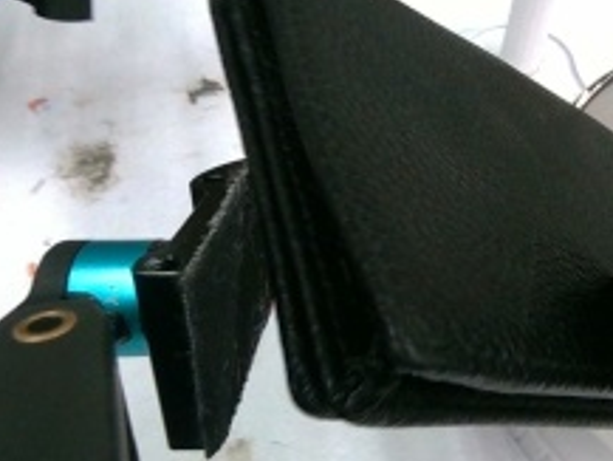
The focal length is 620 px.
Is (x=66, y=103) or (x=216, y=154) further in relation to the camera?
(x=66, y=103)

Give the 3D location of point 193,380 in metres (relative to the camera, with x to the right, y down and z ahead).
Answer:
(-0.014, 0.019, 0.080)

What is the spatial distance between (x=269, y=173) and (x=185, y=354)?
25 millimetres

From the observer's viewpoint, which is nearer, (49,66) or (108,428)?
(108,428)

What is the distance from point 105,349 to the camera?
7.0cm

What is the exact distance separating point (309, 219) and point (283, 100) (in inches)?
0.64

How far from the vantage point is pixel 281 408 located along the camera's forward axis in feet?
0.713

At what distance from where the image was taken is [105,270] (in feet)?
0.280

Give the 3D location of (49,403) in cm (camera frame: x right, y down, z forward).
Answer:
(-2.4, 1.7, 6.3)

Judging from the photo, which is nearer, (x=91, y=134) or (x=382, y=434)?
(x=382, y=434)

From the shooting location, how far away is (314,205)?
0.070 m

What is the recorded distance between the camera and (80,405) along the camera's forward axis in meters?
0.062

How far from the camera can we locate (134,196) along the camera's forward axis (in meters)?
0.278

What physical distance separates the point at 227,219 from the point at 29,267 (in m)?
0.197

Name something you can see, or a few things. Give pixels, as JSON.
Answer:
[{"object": "black leather case", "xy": [439, 236]}]

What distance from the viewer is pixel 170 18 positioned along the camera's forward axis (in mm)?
346

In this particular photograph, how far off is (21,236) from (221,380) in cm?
21.0

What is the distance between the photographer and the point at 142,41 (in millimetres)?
337
